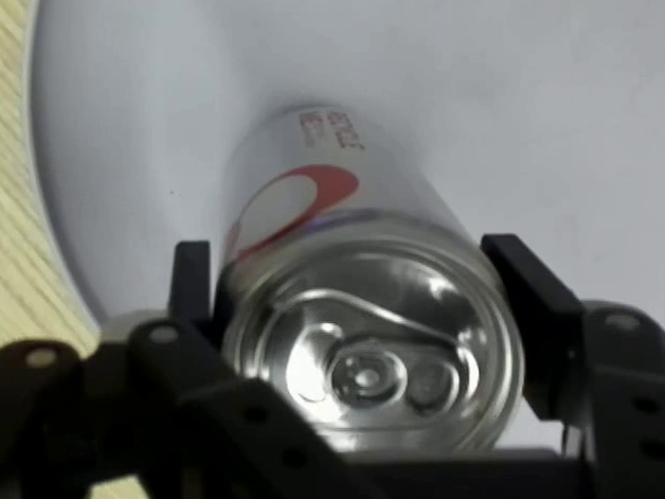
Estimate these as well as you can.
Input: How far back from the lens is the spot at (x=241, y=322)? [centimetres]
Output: It's about 13.9cm away.
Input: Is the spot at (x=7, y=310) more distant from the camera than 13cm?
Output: Yes.
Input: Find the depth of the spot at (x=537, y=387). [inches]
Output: 5.9in.
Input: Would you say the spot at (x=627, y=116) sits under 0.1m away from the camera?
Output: No.
